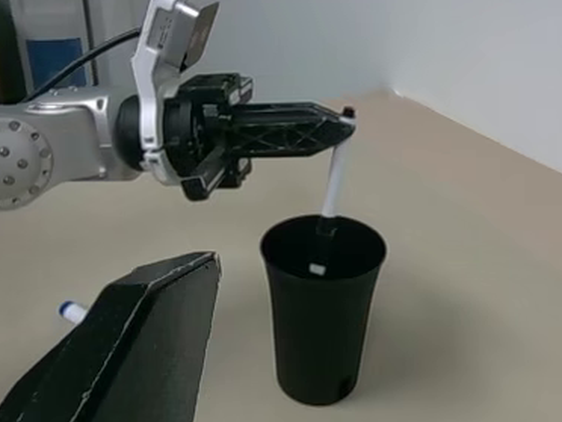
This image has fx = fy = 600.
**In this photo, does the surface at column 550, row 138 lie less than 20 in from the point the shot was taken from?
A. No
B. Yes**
A. No

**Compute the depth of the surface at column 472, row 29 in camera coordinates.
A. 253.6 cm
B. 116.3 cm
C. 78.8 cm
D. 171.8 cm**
C. 78.8 cm

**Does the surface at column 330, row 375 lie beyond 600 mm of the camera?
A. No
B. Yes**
A. No

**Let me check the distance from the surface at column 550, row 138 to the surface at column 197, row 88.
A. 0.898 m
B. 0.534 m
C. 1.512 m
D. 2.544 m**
B. 0.534 m

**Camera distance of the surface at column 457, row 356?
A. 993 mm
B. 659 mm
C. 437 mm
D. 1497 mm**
C. 437 mm

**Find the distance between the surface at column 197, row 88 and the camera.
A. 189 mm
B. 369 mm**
B. 369 mm

